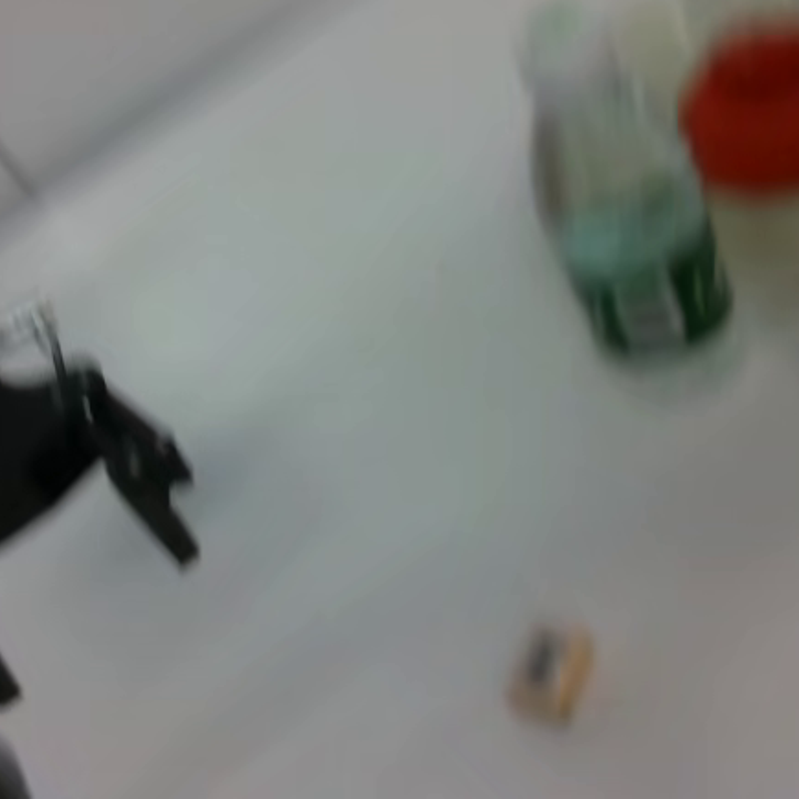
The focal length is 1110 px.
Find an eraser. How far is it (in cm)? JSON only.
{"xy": [550, 675], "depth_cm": 41.0}
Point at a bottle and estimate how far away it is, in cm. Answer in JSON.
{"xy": [629, 230], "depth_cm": 41.0}
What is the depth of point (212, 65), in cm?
89.4
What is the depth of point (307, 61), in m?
0.875
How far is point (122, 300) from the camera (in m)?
0.739
